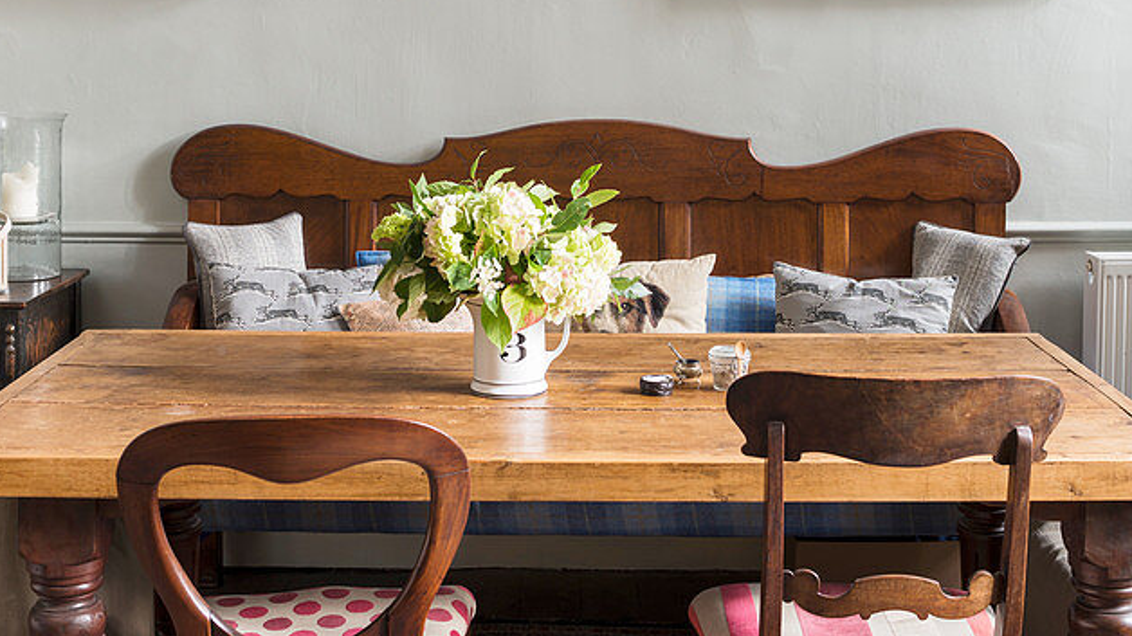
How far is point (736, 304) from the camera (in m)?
3.44
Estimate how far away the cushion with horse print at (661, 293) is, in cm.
336.9
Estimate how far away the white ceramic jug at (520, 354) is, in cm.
237.7
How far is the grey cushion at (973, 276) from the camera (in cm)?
343.9
